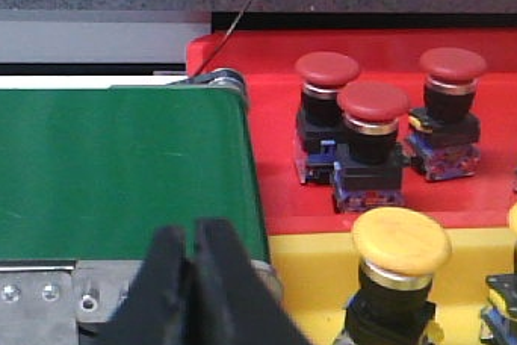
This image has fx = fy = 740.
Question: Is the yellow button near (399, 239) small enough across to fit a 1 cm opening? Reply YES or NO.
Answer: NO.

